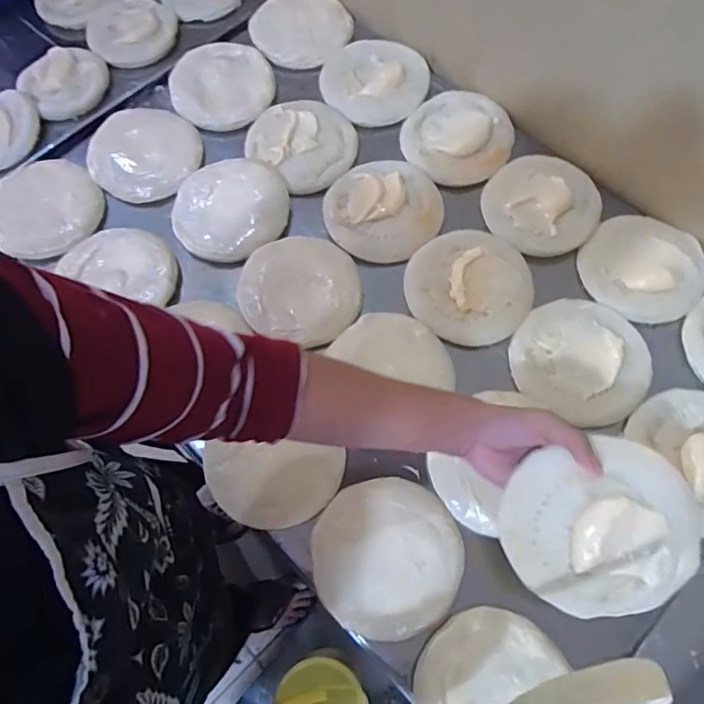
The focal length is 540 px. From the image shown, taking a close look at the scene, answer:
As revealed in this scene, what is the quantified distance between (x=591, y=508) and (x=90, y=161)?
29.28 inches

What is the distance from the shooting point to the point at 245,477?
0.56 m

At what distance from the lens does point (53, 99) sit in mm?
884

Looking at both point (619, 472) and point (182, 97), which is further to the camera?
point (182, 97)

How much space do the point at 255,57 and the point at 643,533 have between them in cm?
78.7

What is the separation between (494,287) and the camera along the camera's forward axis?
0.64 m

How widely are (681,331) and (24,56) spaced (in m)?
1.17

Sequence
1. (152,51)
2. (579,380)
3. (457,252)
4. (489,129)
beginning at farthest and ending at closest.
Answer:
(152,51)
(489,129)
(457,252)
(579,380)

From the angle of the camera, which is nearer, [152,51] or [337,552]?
[337,552]

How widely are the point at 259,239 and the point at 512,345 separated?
341 millimetres

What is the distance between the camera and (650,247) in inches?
25.51

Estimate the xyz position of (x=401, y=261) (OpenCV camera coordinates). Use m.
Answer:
(0.061, -0.114, 0.673)

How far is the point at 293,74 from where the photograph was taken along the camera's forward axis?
808 millimetres

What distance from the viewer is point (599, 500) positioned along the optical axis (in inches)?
17.23

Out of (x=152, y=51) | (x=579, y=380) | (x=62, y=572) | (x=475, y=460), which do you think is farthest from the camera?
(x=152, y=51)

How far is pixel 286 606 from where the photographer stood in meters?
1.21

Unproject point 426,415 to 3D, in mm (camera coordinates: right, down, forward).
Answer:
(64, 55, 463)

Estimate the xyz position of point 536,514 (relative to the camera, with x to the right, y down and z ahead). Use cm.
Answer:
(15.6, 13.8, 45.4)

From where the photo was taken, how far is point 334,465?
573 millimetres

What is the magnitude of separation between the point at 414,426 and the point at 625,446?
0.17 metres

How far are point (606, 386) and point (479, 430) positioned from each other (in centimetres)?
21.1

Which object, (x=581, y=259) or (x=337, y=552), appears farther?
(x=581, y=259)

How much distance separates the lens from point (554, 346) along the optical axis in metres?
0.61
